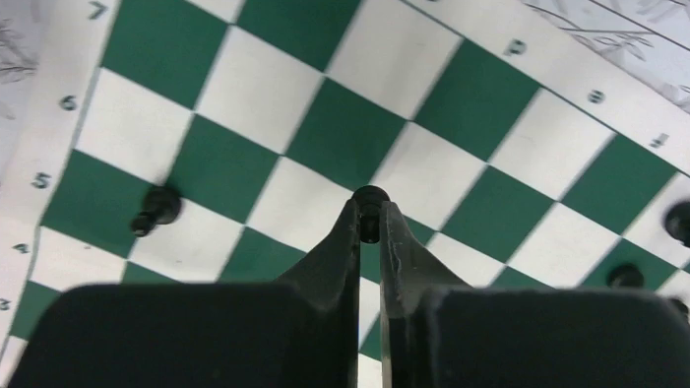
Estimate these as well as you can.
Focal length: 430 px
Q: How much is the width of the small black pawn near (160, 201) in millimeters? Tell me briefly.
A: The breadth of the small black pawn near (160, 201) is about 13mm.
Q: What is the distance between the camera and the chessboard near (288, 60) in millimeters? Tell me briefly.
A: Measured from the camera, the chessboard near (288, 60) is 156mm away.
